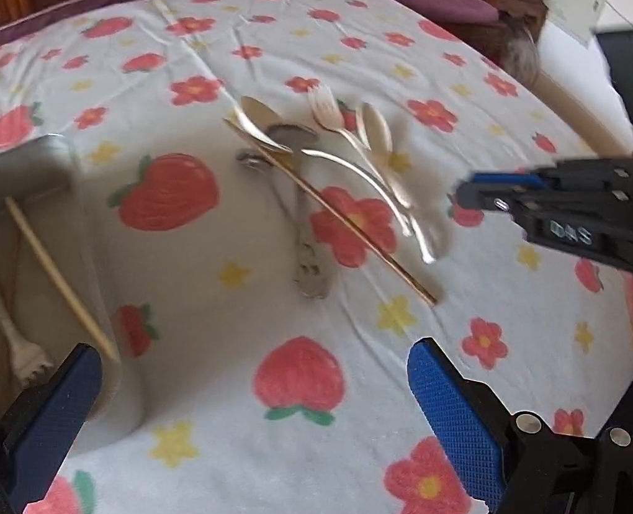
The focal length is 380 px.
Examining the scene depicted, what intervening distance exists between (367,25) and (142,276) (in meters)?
0.472

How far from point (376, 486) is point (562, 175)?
0.701ft

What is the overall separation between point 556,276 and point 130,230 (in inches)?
13.09

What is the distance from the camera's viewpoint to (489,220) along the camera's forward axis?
0.959 ft

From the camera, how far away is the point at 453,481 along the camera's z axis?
0.596 feet

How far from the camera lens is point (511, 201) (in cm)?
19.5

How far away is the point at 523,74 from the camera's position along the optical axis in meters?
1.470

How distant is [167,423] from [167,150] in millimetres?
215

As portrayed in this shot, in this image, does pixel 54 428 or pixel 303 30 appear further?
pixel 303 30

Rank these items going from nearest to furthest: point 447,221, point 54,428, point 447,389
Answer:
point 54,428 < point 447,389 < point 447,221

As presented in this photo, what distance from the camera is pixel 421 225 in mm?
269

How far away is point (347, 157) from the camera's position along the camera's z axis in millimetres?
309

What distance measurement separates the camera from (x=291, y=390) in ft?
0.662

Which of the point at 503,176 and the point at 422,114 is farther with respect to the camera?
the point at 422,114

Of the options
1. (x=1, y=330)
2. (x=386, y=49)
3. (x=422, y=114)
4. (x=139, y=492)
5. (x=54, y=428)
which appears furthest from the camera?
(x=386, y=49)

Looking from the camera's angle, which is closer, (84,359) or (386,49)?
(84,359)

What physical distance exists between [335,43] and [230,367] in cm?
40.8

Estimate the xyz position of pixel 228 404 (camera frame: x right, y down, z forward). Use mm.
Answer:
(-45, 80, 192)

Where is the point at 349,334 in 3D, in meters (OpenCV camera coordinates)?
(0.020, 0.046, 0.224)

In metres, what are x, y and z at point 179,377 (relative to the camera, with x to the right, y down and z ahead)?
(-0.074, 0.068, 0.195)

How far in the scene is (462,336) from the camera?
0.233m

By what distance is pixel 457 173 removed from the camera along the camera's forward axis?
1.042ft

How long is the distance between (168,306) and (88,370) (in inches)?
5.18
